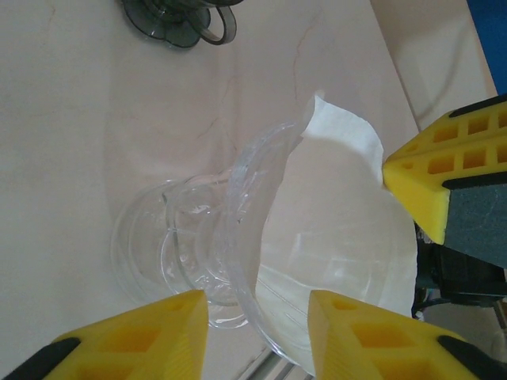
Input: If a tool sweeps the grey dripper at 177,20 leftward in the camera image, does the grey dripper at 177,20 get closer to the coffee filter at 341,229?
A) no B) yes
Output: A
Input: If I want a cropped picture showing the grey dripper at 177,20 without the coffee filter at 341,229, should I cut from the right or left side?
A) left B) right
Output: B
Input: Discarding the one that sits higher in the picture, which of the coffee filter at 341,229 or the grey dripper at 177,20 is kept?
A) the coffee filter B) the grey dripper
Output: A
